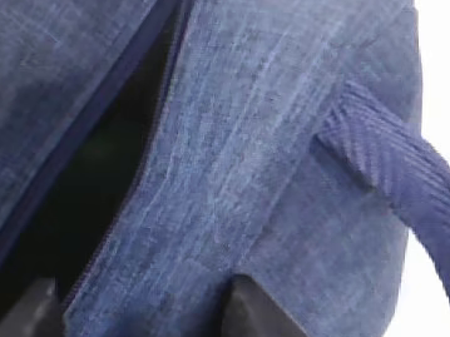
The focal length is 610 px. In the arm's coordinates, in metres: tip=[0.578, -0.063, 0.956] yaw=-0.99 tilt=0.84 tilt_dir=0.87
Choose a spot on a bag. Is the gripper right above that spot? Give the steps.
Bag: pixel (288, 84)
Spot straight below the gripper: (137, 319)
Error right in the image ≈ 0.033 m
Error up in the image ≈ 0.041 m
Image right, in the arm's axes = (cos(yaw), sin(yaw)) = (cos(-0.99), sin(-0.99)) = (0.549, -0.836)
Image up, in the arm's axes = (-sin(yaw), cos(yaw)) = (0.836, 0.549)
Move = error right · image right + error up · image up = 0.033 · (0.549, -0.836) + 0.041 · (0.836, 0.549) = (0.052, -0.005) m
Target = tip + move = (0.578, -0.063) + (0.052, -0.005) = (0.630, -0.068) m
Distance to move = √(0.052² + (-0.005)²) = 0.052 m
Lined up (within 0.02 m)? 0.052 ≥ 0.02, so no
